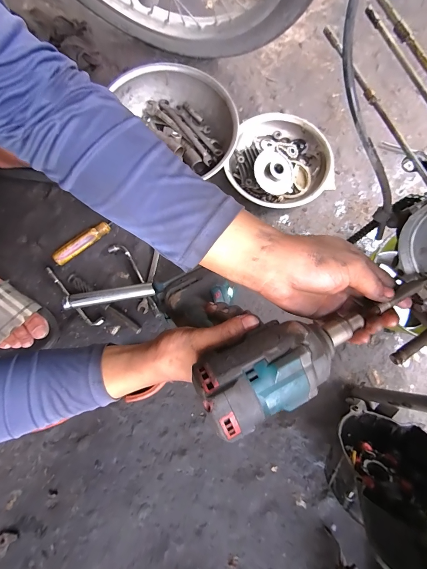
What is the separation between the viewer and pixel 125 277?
0.52m

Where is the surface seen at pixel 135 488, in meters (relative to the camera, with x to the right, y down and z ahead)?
(-0.125, 0.329, 0.437)

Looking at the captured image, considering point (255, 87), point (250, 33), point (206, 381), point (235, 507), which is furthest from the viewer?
point (255, 87)

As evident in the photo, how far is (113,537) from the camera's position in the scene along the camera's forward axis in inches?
16.57

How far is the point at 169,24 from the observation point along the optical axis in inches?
22.35

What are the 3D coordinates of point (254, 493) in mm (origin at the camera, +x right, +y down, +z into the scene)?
(65, 336, 437)

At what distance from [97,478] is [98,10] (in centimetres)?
88.1

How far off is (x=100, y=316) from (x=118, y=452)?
0.754 feet

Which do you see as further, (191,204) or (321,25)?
(321,25)

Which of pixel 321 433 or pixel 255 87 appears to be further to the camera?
pixel 255 87

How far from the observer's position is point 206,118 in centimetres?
56.5

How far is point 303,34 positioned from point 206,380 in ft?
2.79

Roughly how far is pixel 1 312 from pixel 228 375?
434 mm

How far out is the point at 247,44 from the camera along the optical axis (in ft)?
1.77

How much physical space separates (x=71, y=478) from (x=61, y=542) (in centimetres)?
8.5

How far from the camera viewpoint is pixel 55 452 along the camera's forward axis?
0.45 m

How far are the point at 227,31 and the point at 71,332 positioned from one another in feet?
2.15

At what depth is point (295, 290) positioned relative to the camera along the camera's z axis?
235 mm

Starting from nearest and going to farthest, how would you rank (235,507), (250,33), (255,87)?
(235,507) < (250,33) < (255,87)

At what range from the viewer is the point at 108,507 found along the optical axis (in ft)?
1.42

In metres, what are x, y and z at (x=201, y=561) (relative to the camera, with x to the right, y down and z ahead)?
(-0.018, 0.424, 0.415)

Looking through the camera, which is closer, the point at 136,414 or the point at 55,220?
the point at 136,414

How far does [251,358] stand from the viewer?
21.2cm
